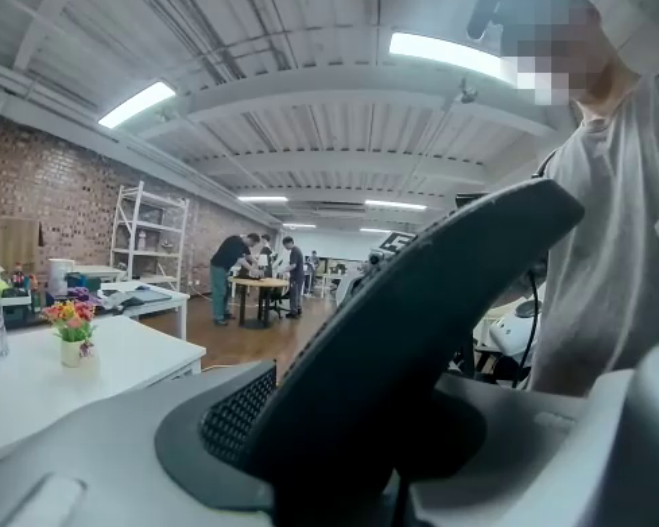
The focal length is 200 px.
### how much farther is the spot at (266,178) compared to the spot at (194,119)
(in feet)
8.3 feet

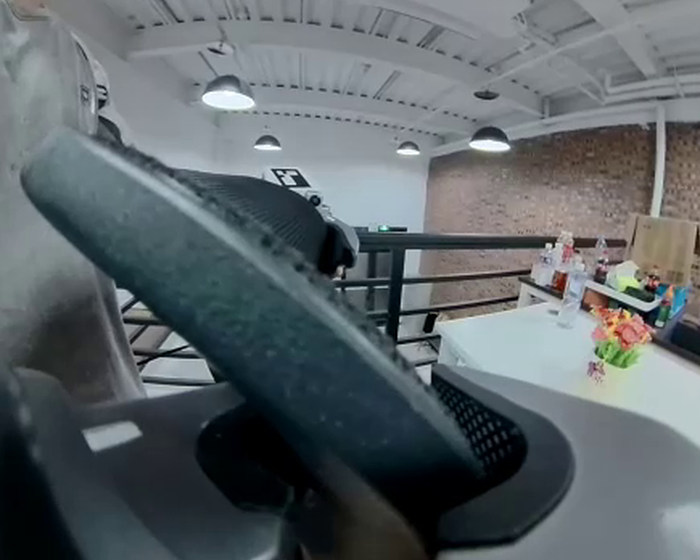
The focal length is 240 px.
### how much farther is the spot at (245,169) compared to the spot at (419,39)
(in feet)
11.3 feet

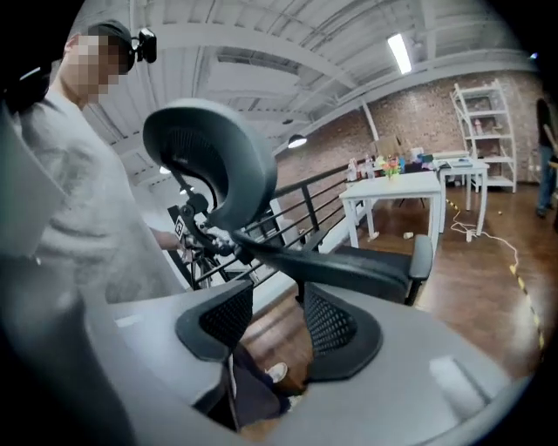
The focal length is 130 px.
### how much farther is the spot at (168,185) compared to the spot at (357,225)
(in feet)
7.9 feet

